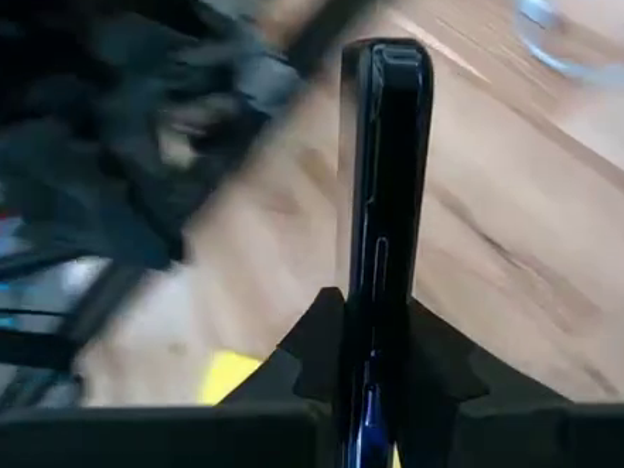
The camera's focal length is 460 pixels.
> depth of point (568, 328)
265 mm
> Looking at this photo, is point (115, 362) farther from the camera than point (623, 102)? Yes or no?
yes
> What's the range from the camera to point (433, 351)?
72 mm
